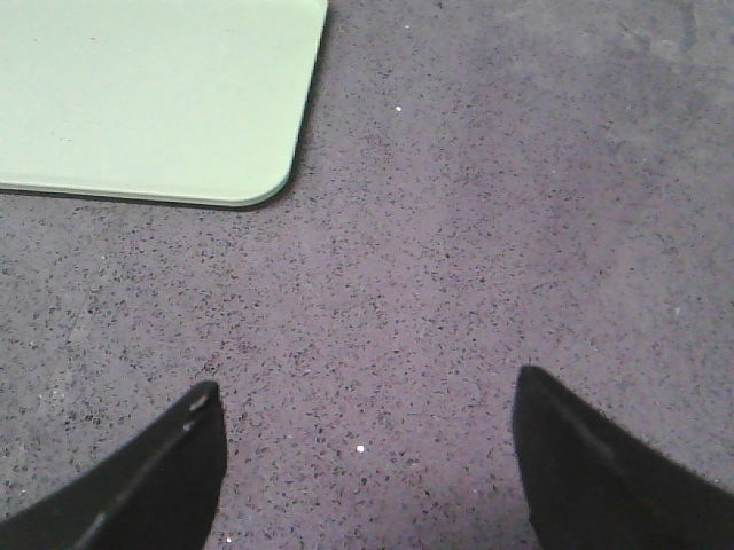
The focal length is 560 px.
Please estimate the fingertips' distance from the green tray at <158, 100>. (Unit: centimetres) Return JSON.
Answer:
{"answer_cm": 39.3}
